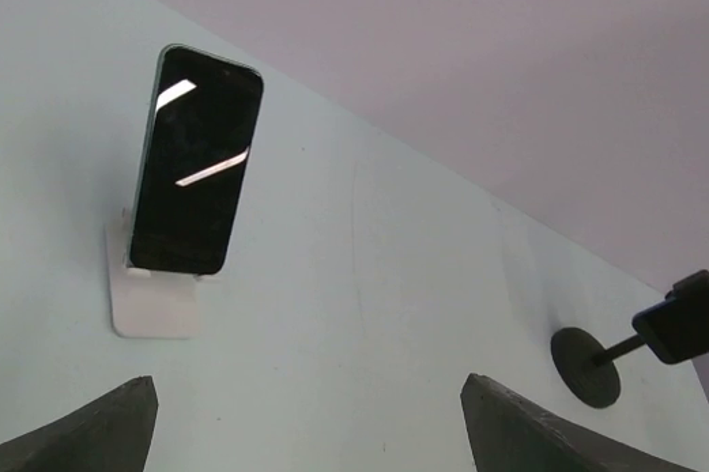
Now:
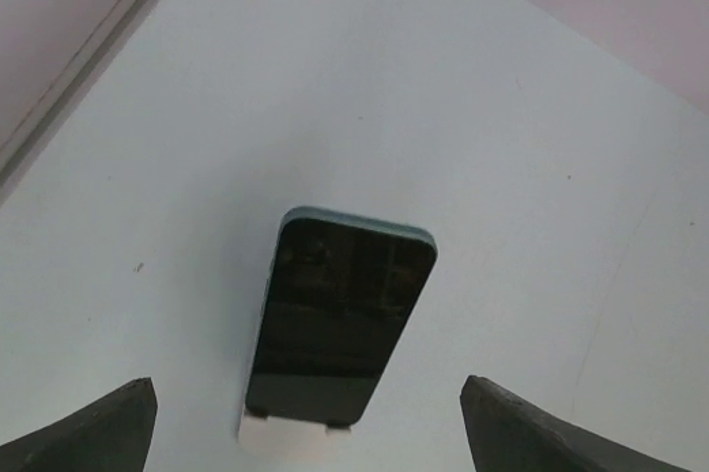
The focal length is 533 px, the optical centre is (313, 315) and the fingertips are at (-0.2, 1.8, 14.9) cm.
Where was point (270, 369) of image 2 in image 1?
[150, 219]
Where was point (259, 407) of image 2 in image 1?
[141, 261]
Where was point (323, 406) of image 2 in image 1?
[192, 252]
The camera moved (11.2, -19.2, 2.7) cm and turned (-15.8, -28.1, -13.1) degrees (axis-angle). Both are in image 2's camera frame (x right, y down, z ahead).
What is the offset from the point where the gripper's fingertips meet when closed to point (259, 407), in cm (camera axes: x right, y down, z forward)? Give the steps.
Match in image 1: (141, 261)
Lens distortion: small
Corrected for the turn = (141, 261) rotated by (15.8, 28.1, 13.1) degrees = (441, 97)
Shift in y = 97 − 407 = -310 px
Pixels from centre = 97 − 315 = -218 px
Depth = (focal length × move down − pixels from centre × move ahead) / shift = (533 × (-19.2) − (-218) × 2.7) / (-310) = (-10233.6 − (-588.6)) / (-310) = -9645 / (-310) = 31.1 cm
Right of the camera = (x − centre x) × depth / focal length = (259 − 313) × 31.1 / 533 = -3.2 cm
Down from the camera = (y − centre y) × depth / focal length = (407 − 315) × 31.1 / 533 = 5.4 cm
Offset = (right, down, depth) − fingertips = (-3.2, 5.4, 31.1) − (-0.2, 1.8, 14.9) = (-3.0, 3.6, 16.2) cm
Is that point where the fingertips would close? no
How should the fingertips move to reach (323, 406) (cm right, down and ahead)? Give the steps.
Match in image 1: (192, 252)
Lens distortion: small
Corrected for the turn = (192, 252) rotated by (15.8, 28.1, 13.1) degrees = (498, 92)
Shift in y = 92 − 406 = -314 px
Pixels from centre = 92 − 315 = -223 px
Depth = (focal length × move down − pixels from centre × move ahead) / shift = (533 × (-19.2) − (-223) × 2.7) / (-314) = (-10233.6 − (-602.1)) / (-314) = -9631.5 / (-314) = 30.7 cm
Right of the camera = (x − centre x) × depth / focal length = (323 − 313) × 30.7 / 533 = 0.6 cm
Down from the camera = (y − centre y) × depth / focal length = (406 − 315) × 30.7 / 533 = 5.2 cm
Offset = (right, down, depth) − fingertips = (0.6, 5.2, 30.7) − (-0.2, 1.8, 14.9) = (0.8, 3.4, 15.8) cm
Is that point where the fingertips would close? no
